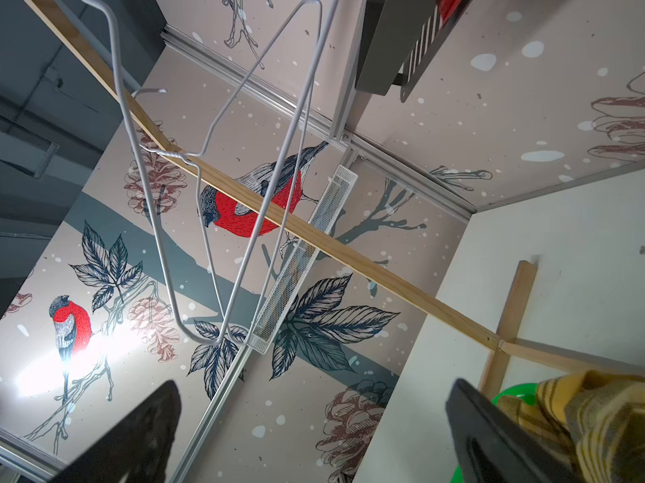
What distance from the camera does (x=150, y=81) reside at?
2.362 feet

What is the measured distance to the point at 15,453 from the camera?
0.613m

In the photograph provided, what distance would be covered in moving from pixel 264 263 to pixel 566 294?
0.602m

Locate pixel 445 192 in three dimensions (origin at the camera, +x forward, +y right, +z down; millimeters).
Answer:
(752, 334, -126)

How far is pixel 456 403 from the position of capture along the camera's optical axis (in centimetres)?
8.8

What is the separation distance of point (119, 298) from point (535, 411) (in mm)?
845

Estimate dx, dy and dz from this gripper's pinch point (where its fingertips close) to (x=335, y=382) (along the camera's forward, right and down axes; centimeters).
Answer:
(63.2, 3.7, 30.0)

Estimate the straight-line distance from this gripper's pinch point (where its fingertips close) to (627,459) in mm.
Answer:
186

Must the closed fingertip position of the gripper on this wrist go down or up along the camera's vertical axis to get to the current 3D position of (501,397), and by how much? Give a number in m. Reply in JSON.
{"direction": "down", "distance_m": 0.089}

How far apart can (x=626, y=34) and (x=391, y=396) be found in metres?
0.686

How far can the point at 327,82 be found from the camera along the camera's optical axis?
61.2 centimetres

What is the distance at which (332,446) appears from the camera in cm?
71.6

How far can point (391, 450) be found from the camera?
0.567m

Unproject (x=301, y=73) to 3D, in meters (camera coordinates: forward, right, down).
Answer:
(0.625, -0.049, -0.364)

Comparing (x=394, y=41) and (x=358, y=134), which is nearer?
(x=394, y=41)

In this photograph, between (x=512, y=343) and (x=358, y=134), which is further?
(x=358, y=134)

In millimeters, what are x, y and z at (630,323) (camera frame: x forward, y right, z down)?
(306, 333, 82)

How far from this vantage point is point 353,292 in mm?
749

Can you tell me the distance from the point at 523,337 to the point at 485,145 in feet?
1.125

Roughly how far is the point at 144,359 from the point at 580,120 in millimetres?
995

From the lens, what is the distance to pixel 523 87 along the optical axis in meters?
0.415

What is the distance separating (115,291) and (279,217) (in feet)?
1.882

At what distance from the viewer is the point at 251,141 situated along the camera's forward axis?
29.27 inches

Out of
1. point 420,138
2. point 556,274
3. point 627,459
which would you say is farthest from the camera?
point 420,138

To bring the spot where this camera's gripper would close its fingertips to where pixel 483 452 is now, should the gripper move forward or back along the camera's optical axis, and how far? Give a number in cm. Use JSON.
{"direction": "back", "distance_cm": 2.1}

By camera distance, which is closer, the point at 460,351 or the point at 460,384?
the point at 460,384

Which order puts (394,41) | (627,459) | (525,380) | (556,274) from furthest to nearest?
(556,274) → (525,380) → (394,41) → (627,459)
